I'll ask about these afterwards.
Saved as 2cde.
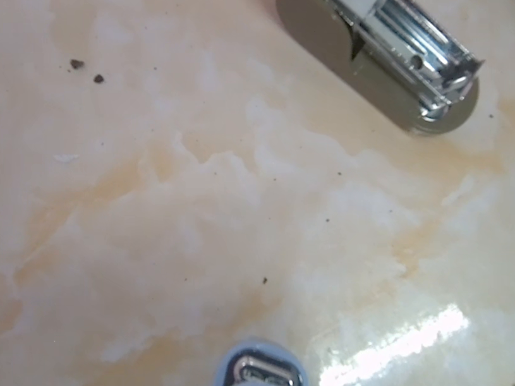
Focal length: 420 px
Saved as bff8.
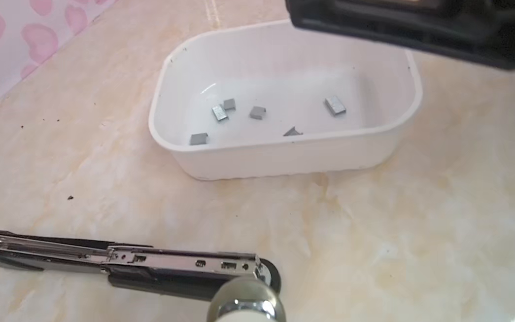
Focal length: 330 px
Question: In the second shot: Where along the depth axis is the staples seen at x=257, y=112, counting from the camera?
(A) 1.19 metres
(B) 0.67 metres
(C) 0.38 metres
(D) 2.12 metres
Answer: C

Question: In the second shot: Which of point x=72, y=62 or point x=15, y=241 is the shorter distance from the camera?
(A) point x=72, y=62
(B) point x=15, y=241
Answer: B

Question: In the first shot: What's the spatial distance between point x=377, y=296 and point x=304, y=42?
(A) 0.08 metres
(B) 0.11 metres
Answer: A

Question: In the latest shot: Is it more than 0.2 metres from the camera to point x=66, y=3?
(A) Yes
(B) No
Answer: A

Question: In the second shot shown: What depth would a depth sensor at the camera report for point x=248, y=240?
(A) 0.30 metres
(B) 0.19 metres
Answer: A

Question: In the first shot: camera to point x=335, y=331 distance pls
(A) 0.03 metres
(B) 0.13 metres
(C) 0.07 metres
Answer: B

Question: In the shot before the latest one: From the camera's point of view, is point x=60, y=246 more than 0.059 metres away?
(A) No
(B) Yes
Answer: B

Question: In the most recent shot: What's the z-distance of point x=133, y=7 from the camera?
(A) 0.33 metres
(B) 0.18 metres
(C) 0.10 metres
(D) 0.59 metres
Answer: D

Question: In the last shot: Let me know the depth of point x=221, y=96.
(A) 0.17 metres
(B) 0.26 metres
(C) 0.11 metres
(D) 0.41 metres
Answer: D

